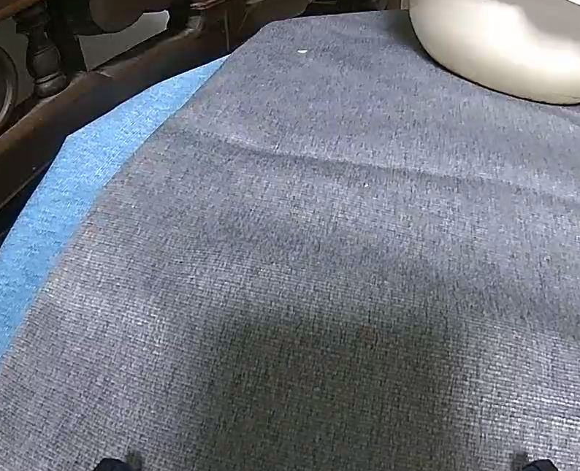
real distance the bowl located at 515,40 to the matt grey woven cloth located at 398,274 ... 7 in
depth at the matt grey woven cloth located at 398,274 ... 6 in
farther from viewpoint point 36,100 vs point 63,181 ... Point 36,100
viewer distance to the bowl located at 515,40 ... 9 in
